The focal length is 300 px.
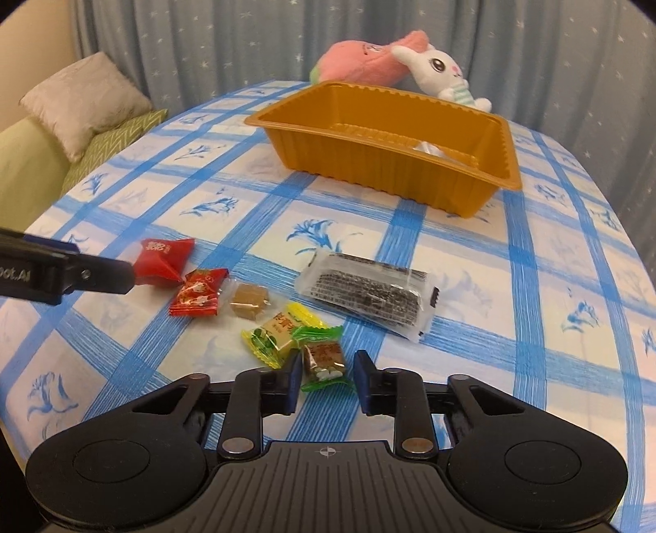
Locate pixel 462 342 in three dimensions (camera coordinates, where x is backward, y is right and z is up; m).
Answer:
(-0.180, 0.086, -0.038)

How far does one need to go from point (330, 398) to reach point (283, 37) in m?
0.895

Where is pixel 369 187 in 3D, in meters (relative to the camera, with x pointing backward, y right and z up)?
(-0.300, 0.043, 0.098)

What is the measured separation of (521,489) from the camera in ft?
0.124

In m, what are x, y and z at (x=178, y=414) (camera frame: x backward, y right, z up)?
(-0.064, -0.037, -0.032)

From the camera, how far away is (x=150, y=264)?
184 millimetres

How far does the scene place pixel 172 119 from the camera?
47.7cm

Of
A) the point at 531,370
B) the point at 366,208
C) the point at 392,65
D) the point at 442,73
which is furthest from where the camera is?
the point at 392,65

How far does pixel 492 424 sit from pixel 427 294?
130 millimetres

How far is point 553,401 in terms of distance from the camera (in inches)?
5.77

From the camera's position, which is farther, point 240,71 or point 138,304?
point 240,71

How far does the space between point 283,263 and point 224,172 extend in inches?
6.72

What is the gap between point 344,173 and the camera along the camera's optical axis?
294mm

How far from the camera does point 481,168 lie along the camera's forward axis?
0.330 metres

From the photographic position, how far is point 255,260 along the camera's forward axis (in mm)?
226

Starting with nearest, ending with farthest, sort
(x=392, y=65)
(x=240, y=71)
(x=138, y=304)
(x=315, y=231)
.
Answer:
1. (x=138, y=304)
2. (x=315, y=231)
3. (x=392, y=65)
4. (x=240, y=71)

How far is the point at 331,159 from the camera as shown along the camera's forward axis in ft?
0.931

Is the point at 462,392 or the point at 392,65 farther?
the point at 392,65

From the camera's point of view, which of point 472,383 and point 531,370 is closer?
point 472,383

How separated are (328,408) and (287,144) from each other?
252mm

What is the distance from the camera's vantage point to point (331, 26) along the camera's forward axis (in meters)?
0.587

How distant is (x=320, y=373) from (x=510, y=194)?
31.9 centimetres

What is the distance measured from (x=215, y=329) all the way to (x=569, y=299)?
11.08 inches
